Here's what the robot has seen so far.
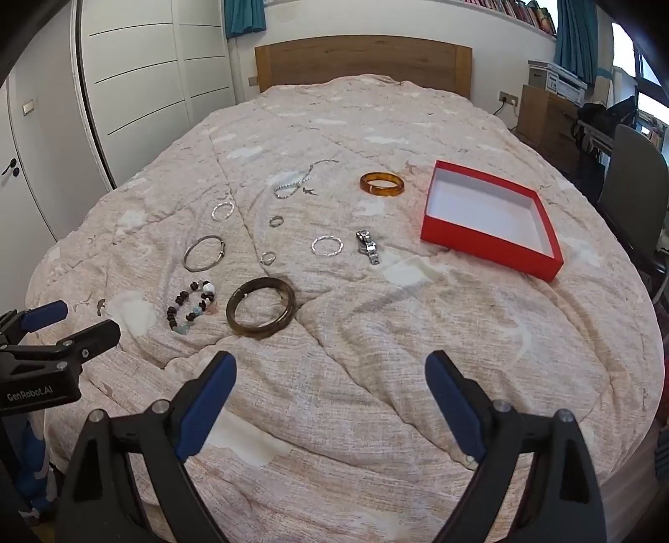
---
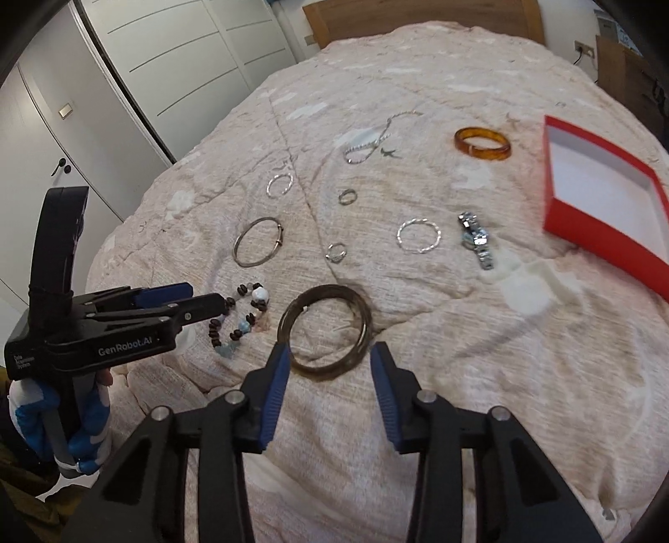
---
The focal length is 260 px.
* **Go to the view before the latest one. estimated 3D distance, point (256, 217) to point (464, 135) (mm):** 774
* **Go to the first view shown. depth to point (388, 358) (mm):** 203
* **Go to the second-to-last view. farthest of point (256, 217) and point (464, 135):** point (464, 135)
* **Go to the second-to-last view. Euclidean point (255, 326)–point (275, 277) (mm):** 65
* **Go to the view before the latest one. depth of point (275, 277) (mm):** 288
